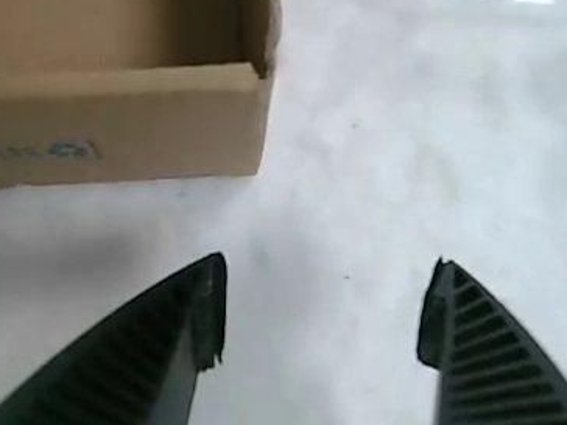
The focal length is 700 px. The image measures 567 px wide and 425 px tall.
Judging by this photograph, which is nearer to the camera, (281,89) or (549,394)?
(549,394)

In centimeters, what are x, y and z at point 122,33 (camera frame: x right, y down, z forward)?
(-4.1, -4.6, 18.0)

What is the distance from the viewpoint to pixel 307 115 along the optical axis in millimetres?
174

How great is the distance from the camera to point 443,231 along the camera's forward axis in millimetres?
167

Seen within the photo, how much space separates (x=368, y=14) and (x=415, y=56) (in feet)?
0.054

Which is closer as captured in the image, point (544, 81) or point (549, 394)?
point (549, 394)

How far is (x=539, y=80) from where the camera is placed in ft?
0.581

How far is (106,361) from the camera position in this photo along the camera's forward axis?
104mm

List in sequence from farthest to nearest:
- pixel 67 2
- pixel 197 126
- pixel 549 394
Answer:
pixel 67 2, pixel 197 126, pixel 549 394

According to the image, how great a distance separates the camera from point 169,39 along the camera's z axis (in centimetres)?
18.0

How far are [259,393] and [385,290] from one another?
3.7cm

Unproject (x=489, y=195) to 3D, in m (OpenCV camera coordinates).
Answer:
(0.049, -0.004, 0.169)

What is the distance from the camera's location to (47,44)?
178mm

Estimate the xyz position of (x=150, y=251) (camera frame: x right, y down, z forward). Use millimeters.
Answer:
(-32, 9, 168)

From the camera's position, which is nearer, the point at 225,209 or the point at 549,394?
the point at 549,394

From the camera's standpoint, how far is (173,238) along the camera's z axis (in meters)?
0.169

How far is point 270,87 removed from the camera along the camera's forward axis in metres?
0.124

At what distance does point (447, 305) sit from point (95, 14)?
0.386 ft

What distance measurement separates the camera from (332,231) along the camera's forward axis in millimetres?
166

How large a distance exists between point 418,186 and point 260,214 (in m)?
0.039

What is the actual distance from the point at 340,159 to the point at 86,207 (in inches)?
2.49

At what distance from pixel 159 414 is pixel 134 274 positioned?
0.071 metres

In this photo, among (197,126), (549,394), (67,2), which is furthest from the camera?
(67,2)
